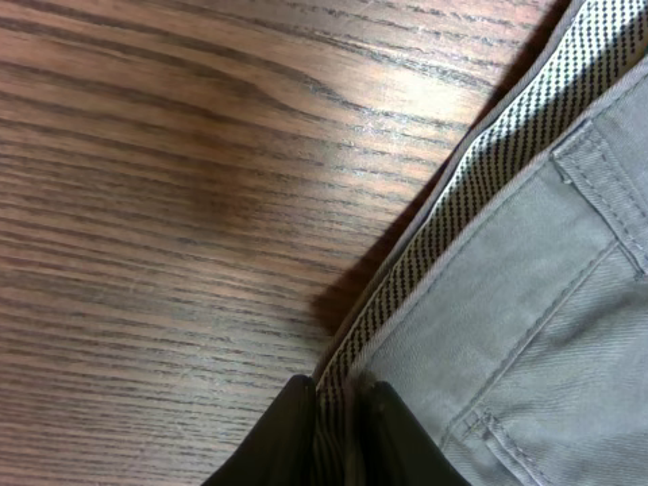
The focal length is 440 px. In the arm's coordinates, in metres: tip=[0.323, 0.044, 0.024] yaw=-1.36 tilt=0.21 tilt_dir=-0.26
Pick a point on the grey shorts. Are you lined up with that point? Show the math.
Grey shorts: at (559, 324)
Where the gripper would land: (328, 328)
Gap right in the picture ≈ 0.073 m
Gap up in the picture ≈ -0.002 m
Picture right, in the arm's axes = (cos(yaw), sin(yaw)) = (cos(-1.36), sin(-1.36)) = (0.209, -0.978)
Picture up, in the arm's axes = (-sin(yaw), cos(yaw)) = (0.978, 0.209)
Move = gap right * picture right + gap up * picture up = 0.073 * (0.209, -0.978) + (-0.002) * (0.978, 0.209) = (0.013, -0.072) m
Goal = tip + move = (0.323, 0.044) + (0.013, -0.072) = (0.336, -0.028) m
Distance to move = sqrt(0.013^2 + (-0.072)^2) = 0.073 m
Lined up (within 0.02 m)? 0.073 >= 0.02, so no
